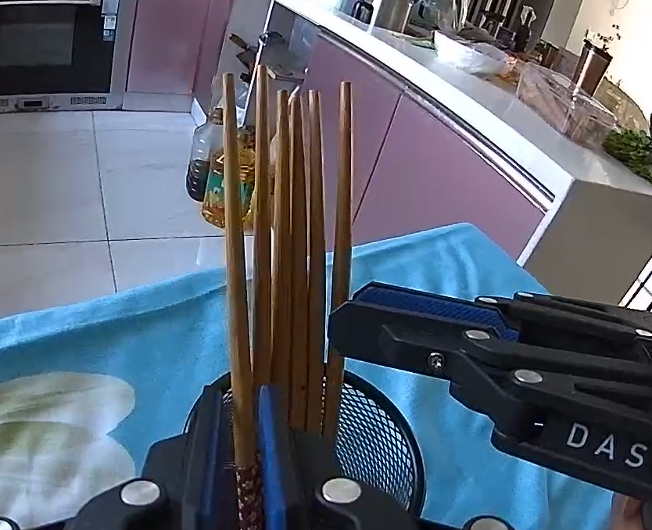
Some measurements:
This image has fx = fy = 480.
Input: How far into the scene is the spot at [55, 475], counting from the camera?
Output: Maybe 0.200 m.
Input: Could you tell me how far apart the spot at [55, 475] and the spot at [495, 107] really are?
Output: They're about 0.825 m apart.
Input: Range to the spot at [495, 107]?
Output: Approximately 0.783 m.
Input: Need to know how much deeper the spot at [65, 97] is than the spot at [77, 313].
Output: by 1.681 m
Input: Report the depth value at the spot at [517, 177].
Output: Approximately 0.709 m.
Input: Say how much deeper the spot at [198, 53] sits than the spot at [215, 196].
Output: The spot at [198, 53] sits 0.521 m further back.
